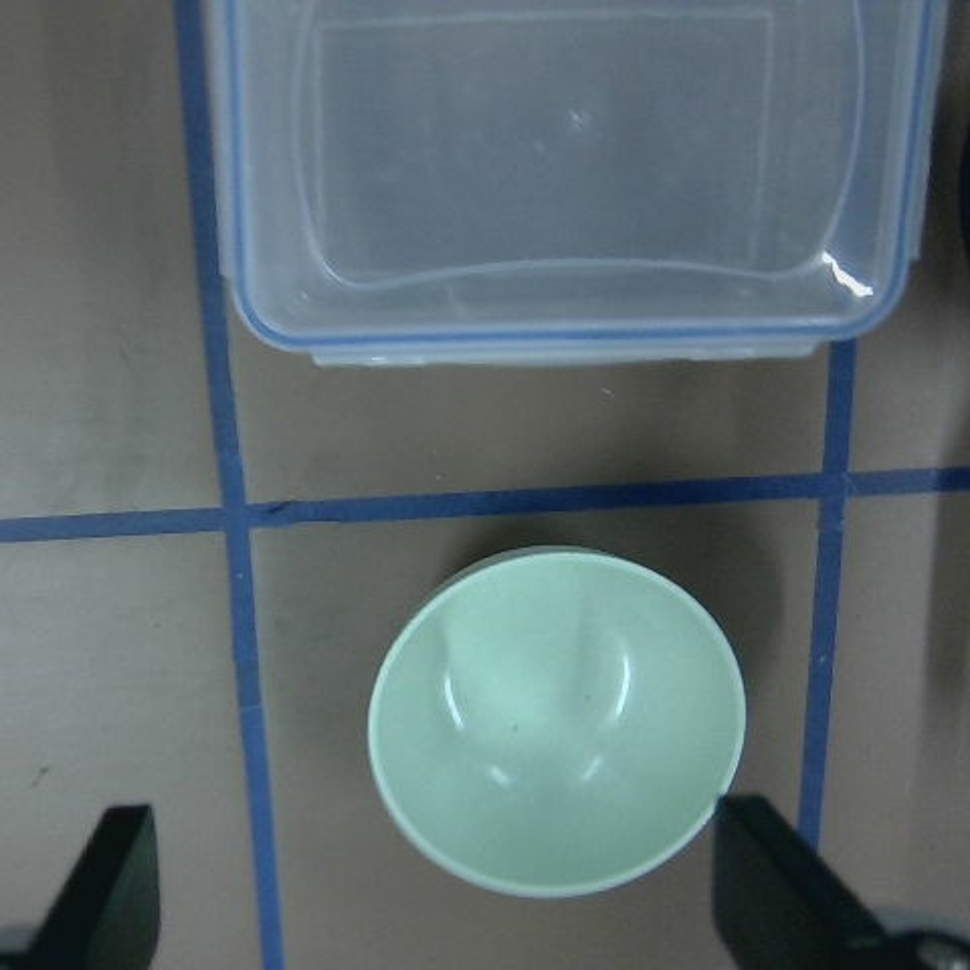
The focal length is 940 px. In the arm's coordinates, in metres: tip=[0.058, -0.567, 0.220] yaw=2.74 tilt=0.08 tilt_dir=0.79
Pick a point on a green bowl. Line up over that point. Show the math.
Green bowl: pixel (560, 702)
Spot straight below the gripper: (405, 527)
Gap right in the picture ≈ 0.064 m
Gap up in the picture ≈ -0.076 m
Picture right, in the arm's axes = (cos(yaw), sin(yaw)) = (cos(2.74), sin(2.74)) = (-0.920, 0.391)
Picture up, in the arm's axes = (-sin(yaw), cos(yaw)) = (-0.391, -0.920)
Move = gap right * picture right + gap up * picture up = 0.064 * (-0.920, 0.391) + (-0.076) * (-0.391, -0.920) = (-0.029, 0.095) m
Goal = tip + move = (0.058, -0.567) + (-0.029, 0.095) = (0.029, -0.472) m
Distance to move = sqrt((-0.029)^2 + 0.095^2) = 0.099 m
Already lined up (within 0.02 m)? 0.099 >= 0.02, so no
